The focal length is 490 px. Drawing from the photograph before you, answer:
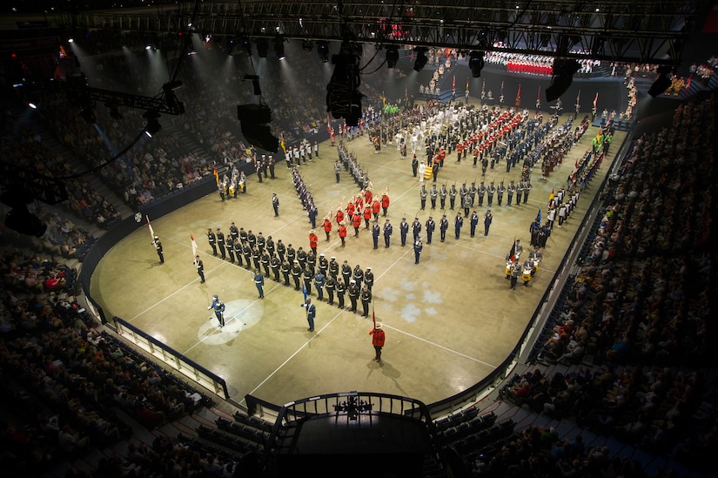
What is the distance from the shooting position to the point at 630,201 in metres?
17.2

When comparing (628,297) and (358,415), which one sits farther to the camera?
(628,297)

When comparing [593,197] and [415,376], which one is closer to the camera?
[415,376]

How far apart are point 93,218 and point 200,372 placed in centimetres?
1036

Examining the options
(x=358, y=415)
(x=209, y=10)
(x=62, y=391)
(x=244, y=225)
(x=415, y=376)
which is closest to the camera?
(x=358, y=415)

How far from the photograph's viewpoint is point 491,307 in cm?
1435

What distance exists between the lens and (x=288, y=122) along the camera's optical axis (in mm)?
31297

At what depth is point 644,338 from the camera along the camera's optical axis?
10.7 meters

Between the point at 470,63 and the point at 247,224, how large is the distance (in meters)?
10.8

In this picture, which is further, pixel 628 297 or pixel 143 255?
pixel 143 255

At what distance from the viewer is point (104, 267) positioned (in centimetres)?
1744

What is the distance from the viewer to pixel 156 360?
1266 centimetres

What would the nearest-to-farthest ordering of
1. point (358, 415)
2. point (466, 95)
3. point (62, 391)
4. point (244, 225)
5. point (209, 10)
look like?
point (358, 415)
point (62, 391)
point (209, 10)
point (244, 225)
point (466, 95)

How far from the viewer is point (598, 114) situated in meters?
35.3

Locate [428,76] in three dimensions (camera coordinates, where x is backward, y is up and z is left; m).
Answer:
(-41.72, 13.85, -5.92)

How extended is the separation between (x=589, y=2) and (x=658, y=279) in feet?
23.4

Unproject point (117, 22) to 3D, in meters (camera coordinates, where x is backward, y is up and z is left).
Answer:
(-17.98, 7.95, 8.88)

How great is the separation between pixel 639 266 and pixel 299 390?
987cm

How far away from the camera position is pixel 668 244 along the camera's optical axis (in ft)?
45.0

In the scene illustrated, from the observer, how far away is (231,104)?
30.3 m

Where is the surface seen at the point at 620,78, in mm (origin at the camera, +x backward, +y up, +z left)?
(-34781, 11361, -18523)

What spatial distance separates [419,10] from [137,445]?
13.5 m

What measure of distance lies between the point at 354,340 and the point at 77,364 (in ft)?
21.6
